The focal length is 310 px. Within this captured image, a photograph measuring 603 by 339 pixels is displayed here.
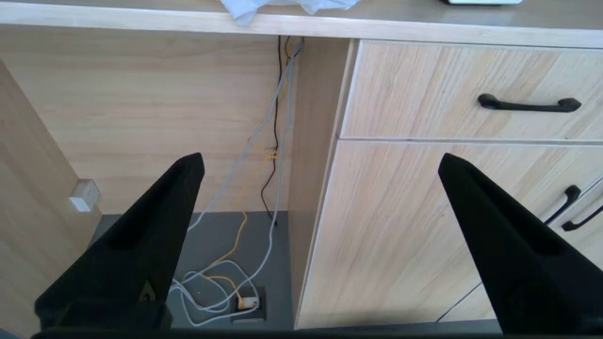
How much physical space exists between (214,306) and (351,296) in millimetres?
503

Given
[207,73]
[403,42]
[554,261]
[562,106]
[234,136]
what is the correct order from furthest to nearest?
[234,136] > [207,73] > [562,106] > [403,42] > [554,261]

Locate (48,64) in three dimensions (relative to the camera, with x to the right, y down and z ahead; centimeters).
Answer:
(-62.8, -28.5, 77.5)

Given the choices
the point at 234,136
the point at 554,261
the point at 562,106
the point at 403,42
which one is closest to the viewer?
the point at 554,261

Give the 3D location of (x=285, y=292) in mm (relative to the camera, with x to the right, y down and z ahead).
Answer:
(-58, 381, 1062)

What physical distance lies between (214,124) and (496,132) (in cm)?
75.0

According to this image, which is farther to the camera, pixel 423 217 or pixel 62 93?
pixel 62 93

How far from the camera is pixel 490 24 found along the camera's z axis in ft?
1.005

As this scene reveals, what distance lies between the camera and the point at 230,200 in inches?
47.13

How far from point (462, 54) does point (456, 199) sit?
0.261 meters

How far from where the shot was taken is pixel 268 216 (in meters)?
1.229

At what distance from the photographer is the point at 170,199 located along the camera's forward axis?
0.097 m

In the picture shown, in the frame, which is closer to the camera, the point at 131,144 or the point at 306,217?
the point at 306,217

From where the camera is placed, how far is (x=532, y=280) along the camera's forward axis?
3.15 inches

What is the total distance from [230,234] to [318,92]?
0.826 metres

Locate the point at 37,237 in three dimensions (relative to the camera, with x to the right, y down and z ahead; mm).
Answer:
(-743, 163, 883)

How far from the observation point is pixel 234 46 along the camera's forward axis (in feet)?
2.532

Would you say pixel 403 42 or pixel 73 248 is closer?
pixel 403 42

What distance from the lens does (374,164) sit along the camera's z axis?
42.8 cm

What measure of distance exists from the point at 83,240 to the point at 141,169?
0.324 metres

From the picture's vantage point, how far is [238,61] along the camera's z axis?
0.801 meters

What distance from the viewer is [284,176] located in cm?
110.4

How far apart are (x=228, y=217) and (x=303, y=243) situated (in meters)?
0.615
